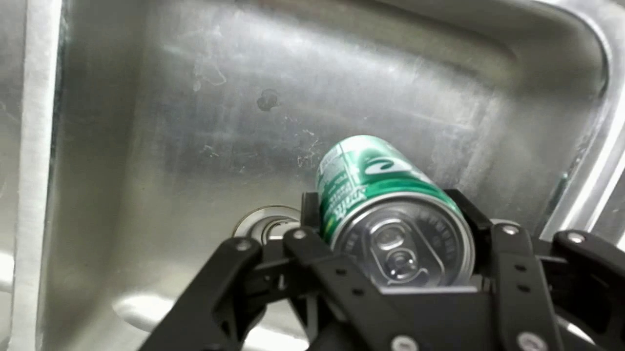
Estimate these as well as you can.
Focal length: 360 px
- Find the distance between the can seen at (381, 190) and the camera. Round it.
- 14 centimetres
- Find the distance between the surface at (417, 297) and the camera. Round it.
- 10 centimetres
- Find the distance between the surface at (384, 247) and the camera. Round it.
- 14 centimetres
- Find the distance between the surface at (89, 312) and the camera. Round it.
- 37 centimetres
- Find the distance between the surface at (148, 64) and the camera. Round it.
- 36 centimetres
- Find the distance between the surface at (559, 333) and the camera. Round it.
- 8 centimetres
